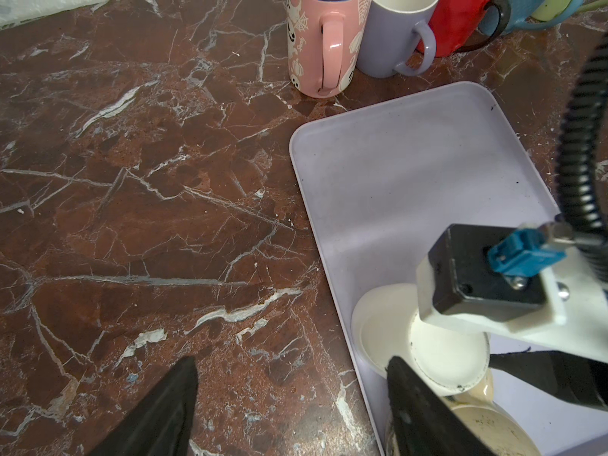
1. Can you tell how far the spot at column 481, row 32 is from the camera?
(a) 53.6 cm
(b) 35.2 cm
b
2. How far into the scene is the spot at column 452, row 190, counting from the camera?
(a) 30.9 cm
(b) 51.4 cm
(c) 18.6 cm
a
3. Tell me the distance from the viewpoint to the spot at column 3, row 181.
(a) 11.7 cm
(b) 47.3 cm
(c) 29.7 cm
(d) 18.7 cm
c
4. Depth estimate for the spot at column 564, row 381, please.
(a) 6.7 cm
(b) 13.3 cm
b
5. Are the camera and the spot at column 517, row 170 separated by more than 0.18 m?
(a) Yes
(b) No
a
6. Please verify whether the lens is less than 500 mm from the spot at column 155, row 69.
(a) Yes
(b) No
a
